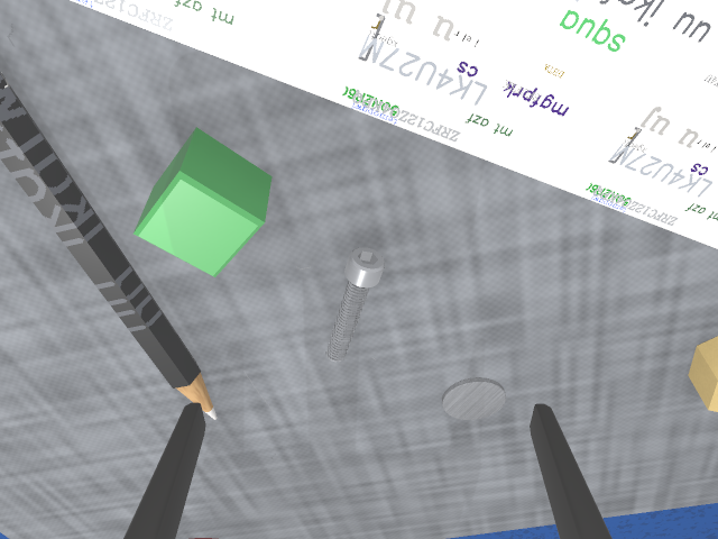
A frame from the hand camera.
### What's the depth to pixel column 640, row 532?
about 26.5 centimeters

### Would the coin at column 473, row 399 be farther from the viewpoint than the pencil at column 93, row 246? (yes/no)
yes

### Depth to pixel column 128, row 115, please.
about 12.3 centimeters

